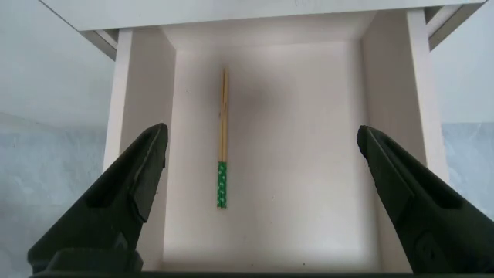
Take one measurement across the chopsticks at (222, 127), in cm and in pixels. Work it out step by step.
Real size: about 22.7 cm
Edge pixels: (221, 208), (224, 68)
Size in pixels = sqrt((224 - 221)^2 + (208 - 68)^2) = 140 px
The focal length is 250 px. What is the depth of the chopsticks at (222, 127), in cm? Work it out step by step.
Depth = focal length * real size / size in pixels = 250 * 22.7 / 140 = 40.5 cm
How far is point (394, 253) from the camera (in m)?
0.325
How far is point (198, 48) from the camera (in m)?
0.420
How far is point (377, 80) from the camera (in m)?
0.351
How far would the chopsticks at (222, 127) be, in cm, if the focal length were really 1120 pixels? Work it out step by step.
Depth = focal length * real size / size in pixels = 1120 * 22.7 / 140 = 181.6 cm
